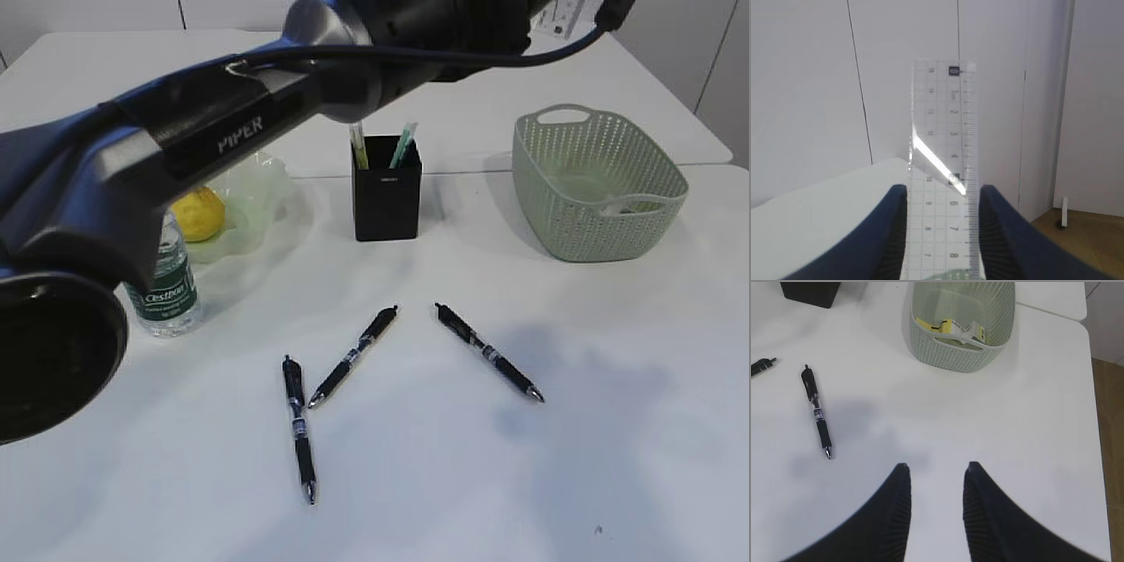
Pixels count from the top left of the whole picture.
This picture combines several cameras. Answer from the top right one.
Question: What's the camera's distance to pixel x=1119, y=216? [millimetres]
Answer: Close to 1634 mm.

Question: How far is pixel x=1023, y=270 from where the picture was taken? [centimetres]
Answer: I'd say 6.3 cm.

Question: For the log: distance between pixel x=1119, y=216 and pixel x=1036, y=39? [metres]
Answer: Straight line: 1.101 m.

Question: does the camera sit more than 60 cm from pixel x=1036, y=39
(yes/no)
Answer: yes

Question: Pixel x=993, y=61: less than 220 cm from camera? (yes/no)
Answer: yes

